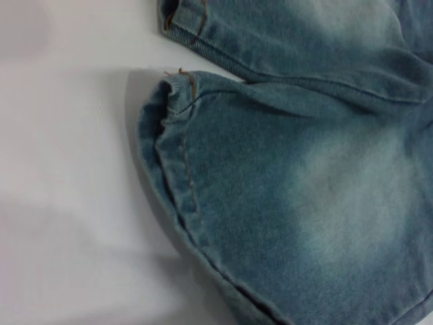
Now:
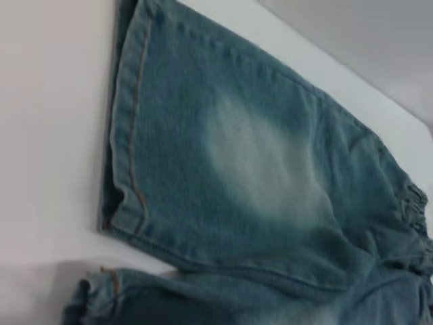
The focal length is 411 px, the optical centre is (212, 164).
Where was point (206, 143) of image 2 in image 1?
out of view
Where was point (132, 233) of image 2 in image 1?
[196, 34]
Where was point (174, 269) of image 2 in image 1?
[239, 79]
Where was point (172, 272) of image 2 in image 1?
[238, 82]
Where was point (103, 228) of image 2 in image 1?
[165, 28]
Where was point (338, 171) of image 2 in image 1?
out of view
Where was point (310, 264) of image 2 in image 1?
[379, 78]
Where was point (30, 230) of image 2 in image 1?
[93, 26]
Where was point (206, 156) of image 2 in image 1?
out of view
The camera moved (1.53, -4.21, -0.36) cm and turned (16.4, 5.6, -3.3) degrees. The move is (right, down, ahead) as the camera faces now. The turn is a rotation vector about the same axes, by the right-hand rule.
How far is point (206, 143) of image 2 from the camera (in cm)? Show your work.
Same point in image 1: out of view, so can't triangulate
Depth by eye ≈ 30.0 cm
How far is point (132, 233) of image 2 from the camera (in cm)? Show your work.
Same point in image 1: (196, 34)
Lens distortion: small
Corrected for the turn = (196, 34) rotated by (-16.4, -5.6, 3.3) degrees = (161, 153)
Disparity in y = 153 − 233 = -80 px
Pixels from centre = 153 − 164 = -11 px
Depth = (focal length × move down − pixels from centre × move ahead) / disparity = (411 × (-4.21) − (-11) × (-0.36)) / (-80) = (-1730.31 − 3.96) / (-80) = -1734.27 / (-80) = 21.7 cm
